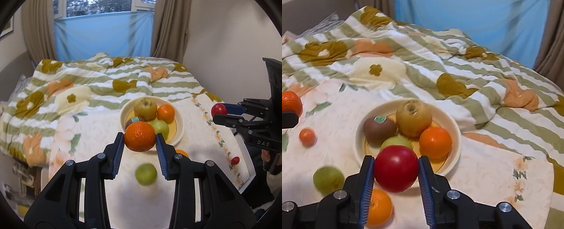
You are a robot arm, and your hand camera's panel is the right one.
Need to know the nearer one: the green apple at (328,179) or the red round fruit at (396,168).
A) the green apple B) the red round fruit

B

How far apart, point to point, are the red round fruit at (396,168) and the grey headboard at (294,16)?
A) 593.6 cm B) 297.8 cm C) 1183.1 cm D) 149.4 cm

D

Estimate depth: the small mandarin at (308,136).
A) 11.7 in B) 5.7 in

A

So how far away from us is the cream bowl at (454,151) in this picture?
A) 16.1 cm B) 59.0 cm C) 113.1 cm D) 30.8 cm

D

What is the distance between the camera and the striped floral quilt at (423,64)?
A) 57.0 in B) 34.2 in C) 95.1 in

B

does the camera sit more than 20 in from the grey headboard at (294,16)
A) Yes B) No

A

